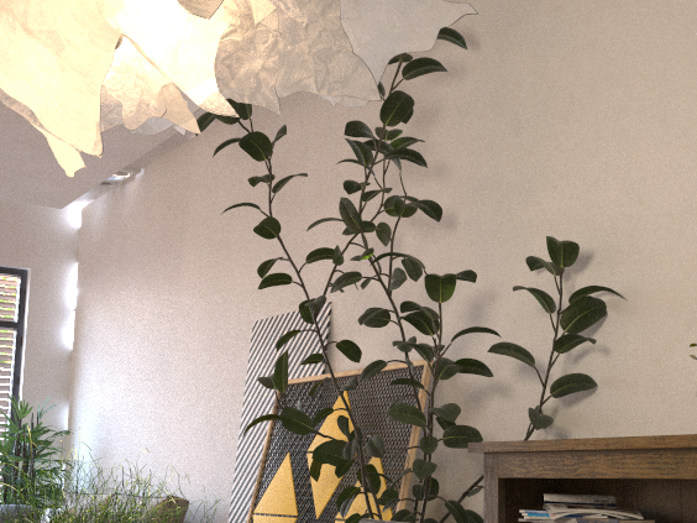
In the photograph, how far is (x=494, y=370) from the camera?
4.87m

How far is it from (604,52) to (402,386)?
184cm

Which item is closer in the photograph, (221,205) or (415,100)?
(415,100)

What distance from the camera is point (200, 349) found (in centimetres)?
762

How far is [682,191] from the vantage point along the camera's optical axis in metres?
4.08

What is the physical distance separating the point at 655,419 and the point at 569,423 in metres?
0.46

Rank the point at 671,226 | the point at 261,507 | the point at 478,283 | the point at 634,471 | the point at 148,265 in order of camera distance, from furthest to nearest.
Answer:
the point at 148,265, the point at 261,507, the point at 478,283, the point at 671,226, the point at 634,471

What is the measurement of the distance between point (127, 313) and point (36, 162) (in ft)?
4.66

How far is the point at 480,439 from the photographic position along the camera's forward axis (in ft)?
14.1

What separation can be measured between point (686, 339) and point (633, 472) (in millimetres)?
656

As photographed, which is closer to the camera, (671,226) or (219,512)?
(671,226)

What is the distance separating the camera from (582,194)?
4536mm

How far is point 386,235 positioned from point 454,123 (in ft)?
3.05

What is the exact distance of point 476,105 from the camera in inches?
206

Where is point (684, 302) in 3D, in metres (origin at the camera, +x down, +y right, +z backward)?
(0.15, 1.22, -4.01)

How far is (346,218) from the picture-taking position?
15.3 ft

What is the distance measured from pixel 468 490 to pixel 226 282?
3.31 meters

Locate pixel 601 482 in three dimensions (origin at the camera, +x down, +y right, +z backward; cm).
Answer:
(85, 97, -418)

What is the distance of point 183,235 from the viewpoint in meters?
8.13

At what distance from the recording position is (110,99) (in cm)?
194

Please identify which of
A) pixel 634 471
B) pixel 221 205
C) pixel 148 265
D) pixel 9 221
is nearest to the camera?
pixel 634 471

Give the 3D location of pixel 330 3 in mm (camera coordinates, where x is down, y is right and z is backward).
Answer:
(-408, -29, -1742)

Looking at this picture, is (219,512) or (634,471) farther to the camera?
(219,512)
